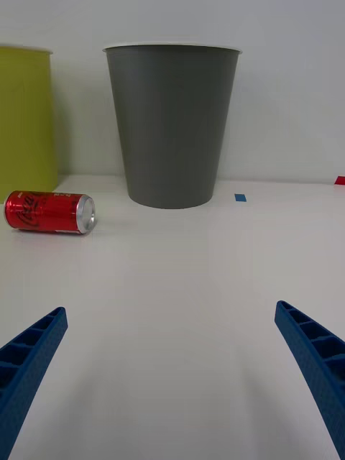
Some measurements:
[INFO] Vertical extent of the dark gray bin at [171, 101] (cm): 22.4
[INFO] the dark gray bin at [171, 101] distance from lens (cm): 37.9
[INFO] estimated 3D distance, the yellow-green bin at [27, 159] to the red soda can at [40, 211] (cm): 15.6
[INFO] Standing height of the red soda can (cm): 5.2
